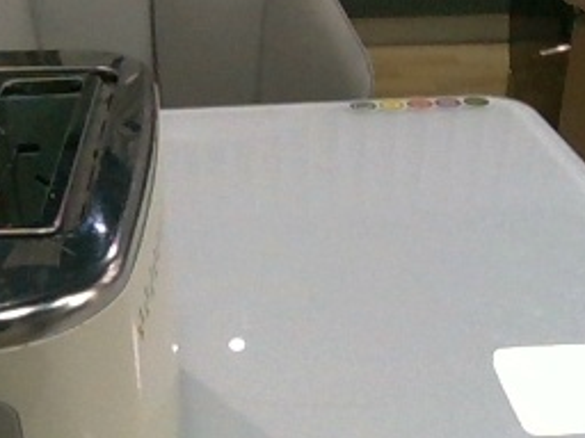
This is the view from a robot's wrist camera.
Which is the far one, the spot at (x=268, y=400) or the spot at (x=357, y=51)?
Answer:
spot at (x=357, y=51)
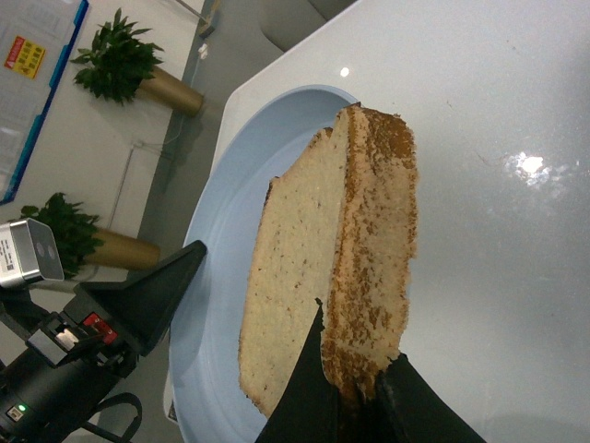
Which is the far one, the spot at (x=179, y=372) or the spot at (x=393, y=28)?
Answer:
spot at (x=393, y=28)
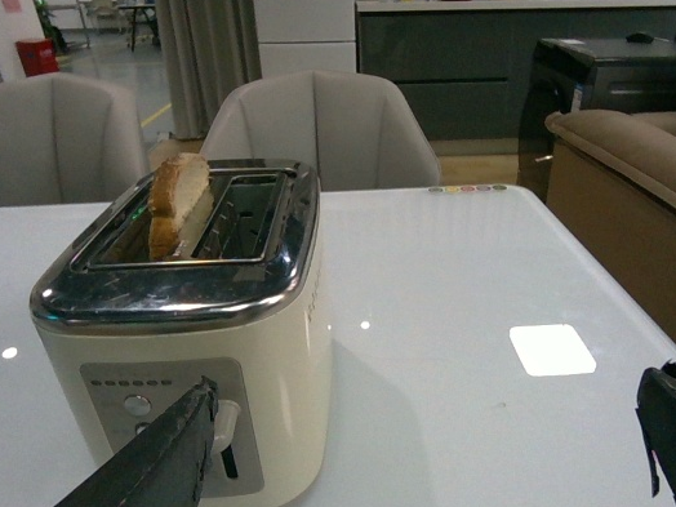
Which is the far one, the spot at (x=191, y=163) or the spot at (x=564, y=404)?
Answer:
spot at (x=564, y=404)
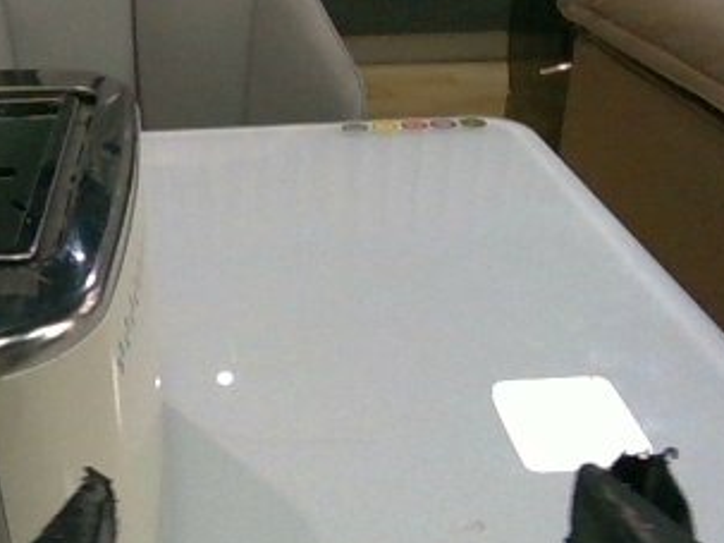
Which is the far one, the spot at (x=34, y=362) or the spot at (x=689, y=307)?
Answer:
spot at (x=689, y=307)
